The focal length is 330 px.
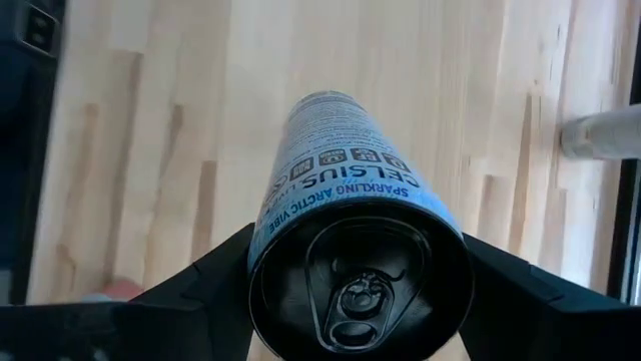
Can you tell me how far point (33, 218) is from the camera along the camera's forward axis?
38.3cm

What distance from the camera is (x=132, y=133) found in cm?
39.0

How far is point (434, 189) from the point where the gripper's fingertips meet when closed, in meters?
0.174

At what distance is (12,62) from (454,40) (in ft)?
1.536

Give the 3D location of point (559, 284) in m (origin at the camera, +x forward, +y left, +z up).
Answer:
(0.066, -0.048, -0.021)

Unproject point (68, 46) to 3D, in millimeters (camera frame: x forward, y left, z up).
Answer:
(386, 311, 160)

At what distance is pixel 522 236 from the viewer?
0.419m

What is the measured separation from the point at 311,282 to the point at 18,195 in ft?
1.562

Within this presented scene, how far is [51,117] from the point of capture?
38.4cm

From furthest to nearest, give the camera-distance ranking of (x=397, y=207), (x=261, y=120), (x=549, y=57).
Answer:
(x=549, y=57) → (x=261, y=120) → (x=397, y=207)

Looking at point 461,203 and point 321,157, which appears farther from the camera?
point 461,203

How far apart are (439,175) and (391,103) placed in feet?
0.232

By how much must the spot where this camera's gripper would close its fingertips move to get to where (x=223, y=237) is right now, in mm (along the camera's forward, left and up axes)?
(146, 92, -26)

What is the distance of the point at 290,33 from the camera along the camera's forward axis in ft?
0.850

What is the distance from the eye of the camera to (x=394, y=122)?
264mm

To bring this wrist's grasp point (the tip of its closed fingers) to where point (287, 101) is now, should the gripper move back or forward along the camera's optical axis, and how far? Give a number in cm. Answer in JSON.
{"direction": "forward", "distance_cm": 15.0}

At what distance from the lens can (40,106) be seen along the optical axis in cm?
38.4

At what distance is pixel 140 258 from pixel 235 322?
14.99 inches

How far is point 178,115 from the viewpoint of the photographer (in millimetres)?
394

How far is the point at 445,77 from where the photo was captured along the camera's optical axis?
0.871 ft

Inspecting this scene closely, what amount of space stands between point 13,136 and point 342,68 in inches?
15.98

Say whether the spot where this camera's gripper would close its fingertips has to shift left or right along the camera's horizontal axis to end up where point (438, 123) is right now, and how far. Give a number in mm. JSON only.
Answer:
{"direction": "right", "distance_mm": 80}

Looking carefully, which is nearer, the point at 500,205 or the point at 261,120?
the point at 261,120

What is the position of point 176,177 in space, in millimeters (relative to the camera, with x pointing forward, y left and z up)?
(394, 183, 3)

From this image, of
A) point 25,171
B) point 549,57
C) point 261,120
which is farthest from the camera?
point 549,57

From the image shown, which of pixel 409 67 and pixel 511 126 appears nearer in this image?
pixel 409 67

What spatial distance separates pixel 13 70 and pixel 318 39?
36.9 centimetres
